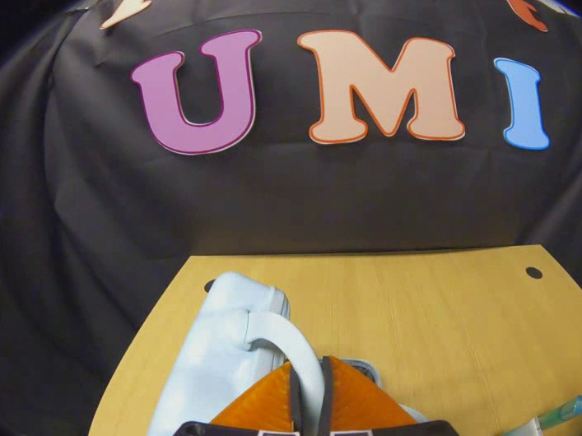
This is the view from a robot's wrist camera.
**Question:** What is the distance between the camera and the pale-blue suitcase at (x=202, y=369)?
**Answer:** 137 mm

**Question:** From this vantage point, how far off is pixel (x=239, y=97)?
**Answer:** 463 mm

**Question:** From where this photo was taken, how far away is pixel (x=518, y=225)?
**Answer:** 558 mm

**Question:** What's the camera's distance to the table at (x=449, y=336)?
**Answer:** 366 mm

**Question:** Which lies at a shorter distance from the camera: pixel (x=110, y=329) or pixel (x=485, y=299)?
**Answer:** pixel (x=485, y=299)

